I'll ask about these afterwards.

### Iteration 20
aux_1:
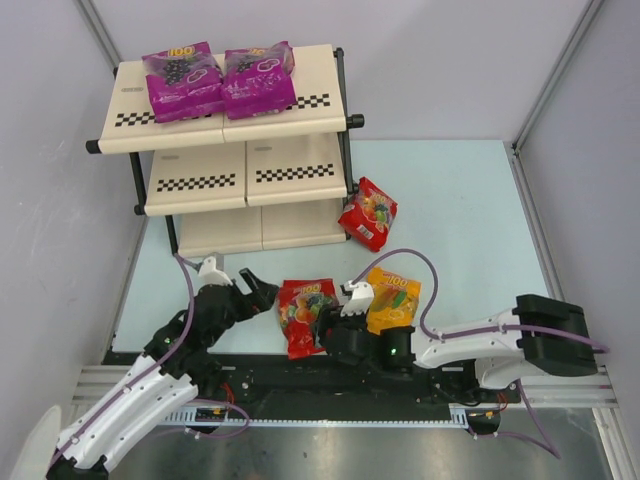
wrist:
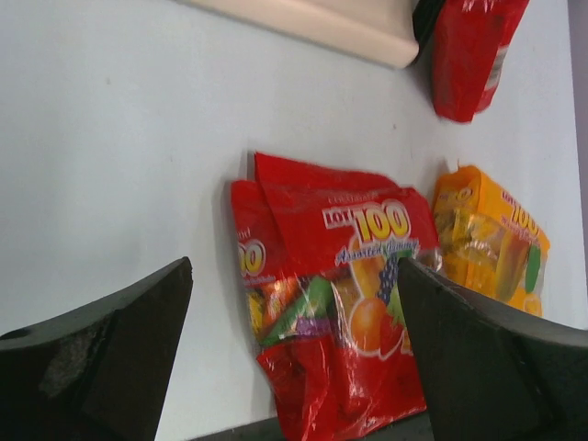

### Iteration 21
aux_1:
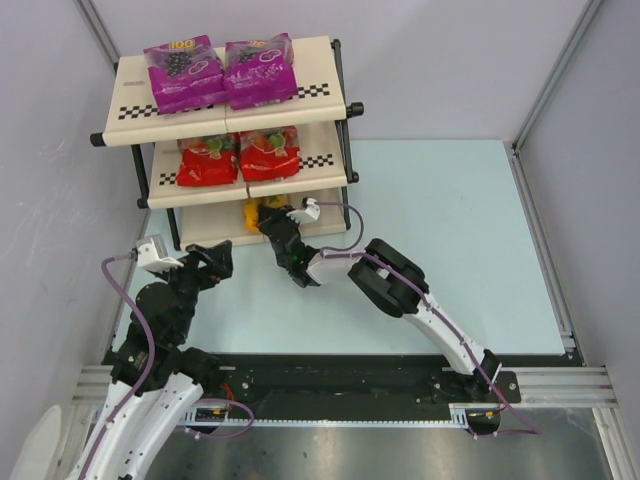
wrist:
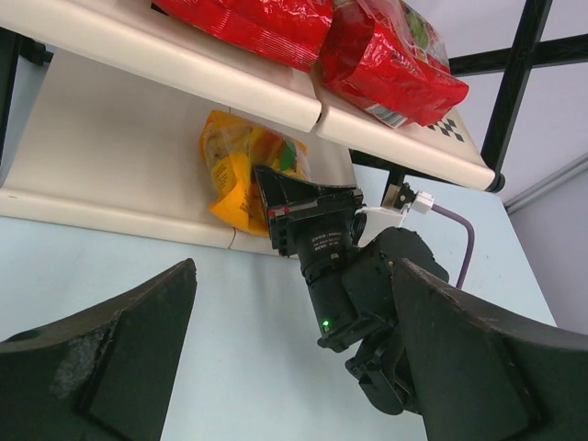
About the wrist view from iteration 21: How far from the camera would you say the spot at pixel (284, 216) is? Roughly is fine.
about 14 inches

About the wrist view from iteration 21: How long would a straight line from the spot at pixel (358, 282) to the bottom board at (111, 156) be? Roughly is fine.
about 12 inches

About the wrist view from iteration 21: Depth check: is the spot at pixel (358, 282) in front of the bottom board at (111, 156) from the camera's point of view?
yes

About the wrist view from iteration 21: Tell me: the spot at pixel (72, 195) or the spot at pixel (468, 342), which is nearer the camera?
the spot at pixel (468, 342)

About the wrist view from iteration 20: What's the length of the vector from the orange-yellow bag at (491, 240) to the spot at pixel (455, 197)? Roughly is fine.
about 2 inches

